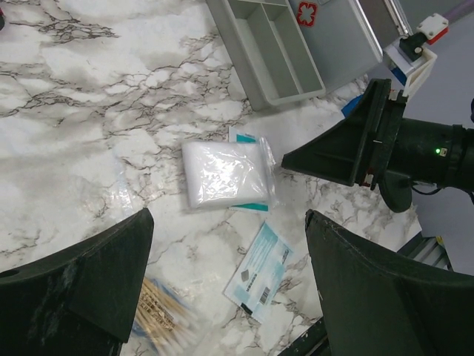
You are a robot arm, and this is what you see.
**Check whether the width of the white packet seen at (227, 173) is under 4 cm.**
nope

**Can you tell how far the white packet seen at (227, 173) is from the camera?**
The camera is 33.3 cm from the white packet seen at (227, 173).

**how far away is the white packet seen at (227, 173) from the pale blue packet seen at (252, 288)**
Roughly 13.1 cm.

